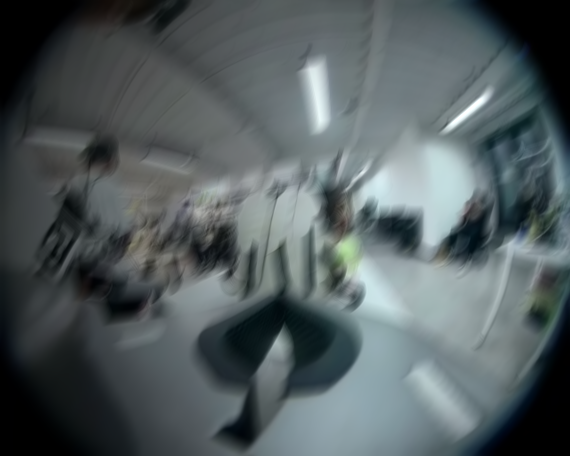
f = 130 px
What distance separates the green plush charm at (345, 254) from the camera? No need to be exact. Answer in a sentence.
Judging by eye, the green plush charm at (345, 254) is 0.3 m from the camera.
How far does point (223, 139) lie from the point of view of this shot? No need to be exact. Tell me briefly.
The z-distance from the camera to point (223, 139) is 2.4 m.
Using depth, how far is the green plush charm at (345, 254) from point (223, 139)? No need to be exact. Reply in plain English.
Straight-line distance, the green plush charm at (345, 254) to point (223, 139): 3.2 m.
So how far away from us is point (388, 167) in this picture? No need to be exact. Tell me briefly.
The camera sees point (388, 167) at a depth of 3.2 m.
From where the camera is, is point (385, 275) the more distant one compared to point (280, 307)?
yep
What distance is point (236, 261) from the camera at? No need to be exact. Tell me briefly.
In camera coordinates, point (236, 261) has a depth of 0.5 m.
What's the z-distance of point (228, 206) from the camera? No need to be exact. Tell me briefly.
Point (228, 206) appears at a camera distance of 3.8 m.
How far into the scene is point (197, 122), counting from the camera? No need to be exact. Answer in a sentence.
Judging by eye, point (197, 122) is 1.8 m from the camera.
